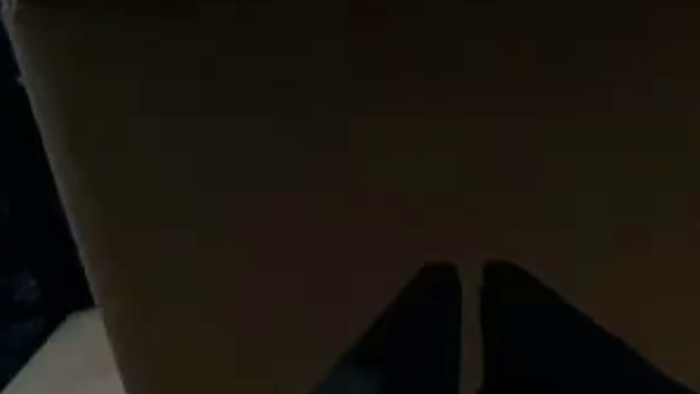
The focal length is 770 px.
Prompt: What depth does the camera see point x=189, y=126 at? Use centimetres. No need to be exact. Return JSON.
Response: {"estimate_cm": 18}

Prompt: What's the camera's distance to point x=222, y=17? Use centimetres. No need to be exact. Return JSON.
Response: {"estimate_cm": 17}

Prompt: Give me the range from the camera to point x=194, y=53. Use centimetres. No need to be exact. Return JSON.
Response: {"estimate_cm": 17}

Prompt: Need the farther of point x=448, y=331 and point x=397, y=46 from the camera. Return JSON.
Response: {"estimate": "point x=397, y=46"}

